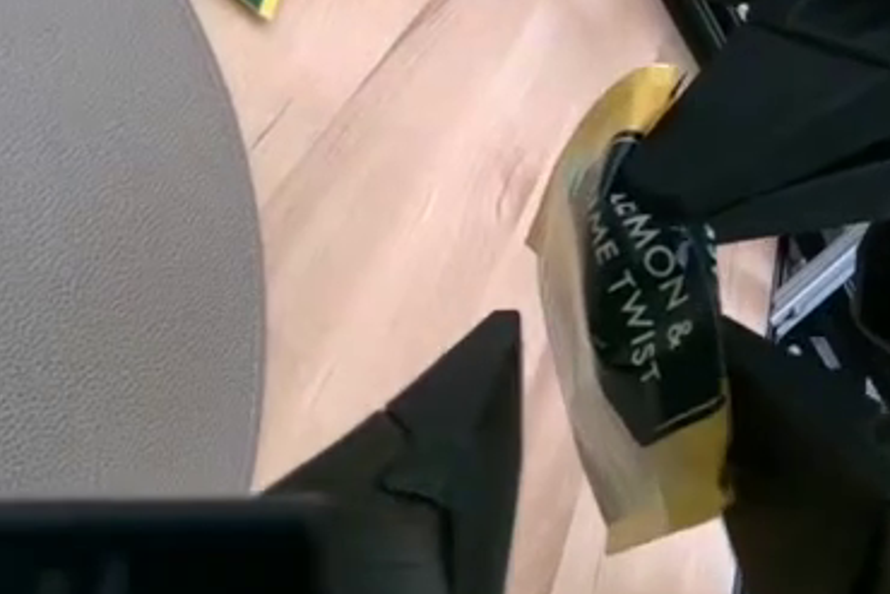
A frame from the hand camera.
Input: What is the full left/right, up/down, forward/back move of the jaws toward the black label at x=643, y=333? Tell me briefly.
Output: 0.3cm right, 0.9cm up and 1.0cm back to get there.
